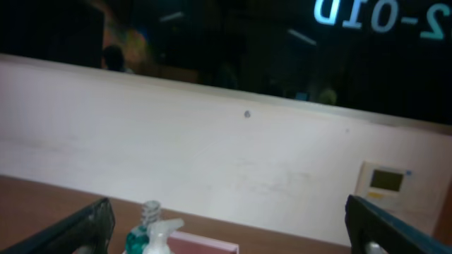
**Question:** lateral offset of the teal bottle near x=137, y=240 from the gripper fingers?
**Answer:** Just about 5.6 inches left.

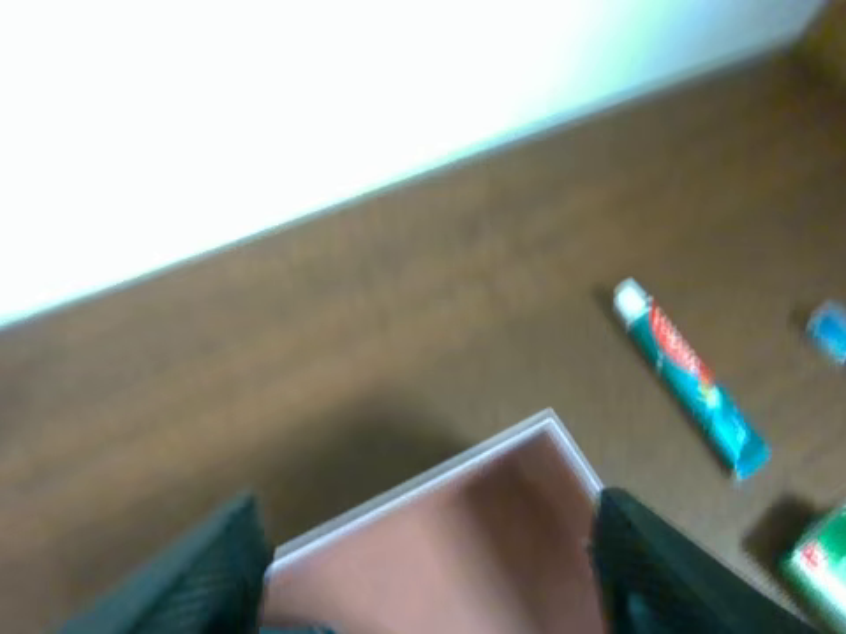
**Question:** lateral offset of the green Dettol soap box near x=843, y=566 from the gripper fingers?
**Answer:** Just about 9.2 inches right.

